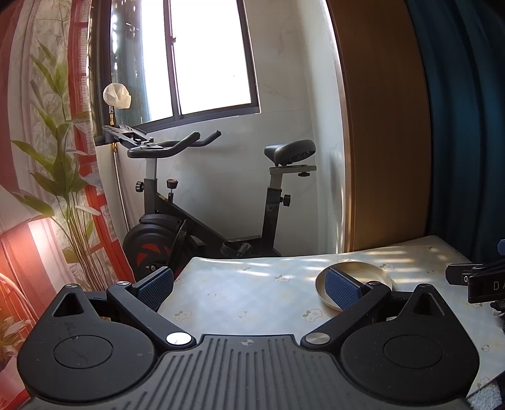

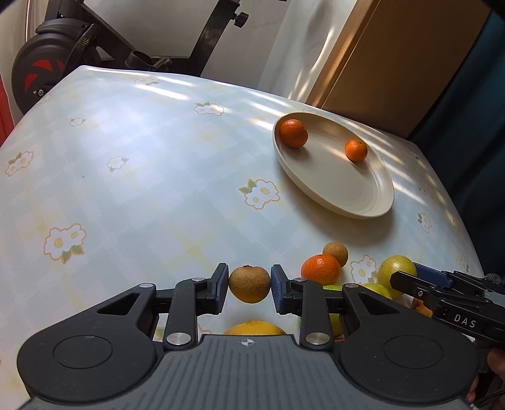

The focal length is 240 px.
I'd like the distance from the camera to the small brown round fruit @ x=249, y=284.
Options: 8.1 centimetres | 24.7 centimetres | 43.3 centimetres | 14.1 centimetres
14.1 centimetres
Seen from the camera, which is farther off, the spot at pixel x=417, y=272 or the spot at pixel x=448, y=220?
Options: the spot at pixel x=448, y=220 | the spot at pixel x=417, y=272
the spot at pixel x=448, y=220
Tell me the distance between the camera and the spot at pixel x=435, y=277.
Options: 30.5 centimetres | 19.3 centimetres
19.3 centimetres
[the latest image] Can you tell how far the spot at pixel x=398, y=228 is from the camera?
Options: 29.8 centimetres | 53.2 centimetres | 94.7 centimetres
29.8 centimetres
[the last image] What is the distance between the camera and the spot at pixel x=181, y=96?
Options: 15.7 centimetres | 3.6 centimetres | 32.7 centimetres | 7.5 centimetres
32.7 centimetres
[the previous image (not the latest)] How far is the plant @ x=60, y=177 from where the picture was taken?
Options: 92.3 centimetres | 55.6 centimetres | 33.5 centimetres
55.6 centimetres
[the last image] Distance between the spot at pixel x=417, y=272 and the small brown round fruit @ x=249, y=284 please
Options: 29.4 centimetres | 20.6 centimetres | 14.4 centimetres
20.6 centimetres
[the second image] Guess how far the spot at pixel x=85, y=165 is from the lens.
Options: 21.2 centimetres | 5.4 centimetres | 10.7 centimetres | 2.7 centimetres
21.2 centimetres
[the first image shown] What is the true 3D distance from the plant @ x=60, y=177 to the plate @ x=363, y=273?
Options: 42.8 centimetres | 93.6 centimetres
93.6 centimetres
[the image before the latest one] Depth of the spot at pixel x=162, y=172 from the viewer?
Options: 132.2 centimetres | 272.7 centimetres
132.2 centimetres
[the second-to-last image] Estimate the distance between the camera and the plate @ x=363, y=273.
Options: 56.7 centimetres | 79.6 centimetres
56.7 centimetres
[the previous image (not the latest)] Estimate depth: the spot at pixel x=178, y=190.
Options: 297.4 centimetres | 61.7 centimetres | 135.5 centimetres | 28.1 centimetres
135.5 centimetres
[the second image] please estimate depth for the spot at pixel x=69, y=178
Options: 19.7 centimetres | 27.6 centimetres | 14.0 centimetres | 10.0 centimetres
19.7 centimetres
